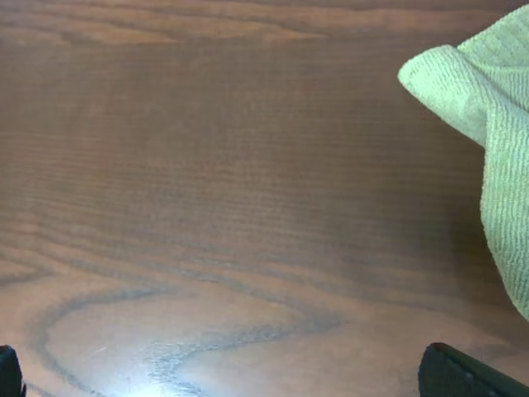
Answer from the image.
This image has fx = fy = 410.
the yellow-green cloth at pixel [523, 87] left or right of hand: Right.
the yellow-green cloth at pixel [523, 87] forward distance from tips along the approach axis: 161 mm.
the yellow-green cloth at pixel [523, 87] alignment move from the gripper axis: 166 mm to the right; 48 mm up.
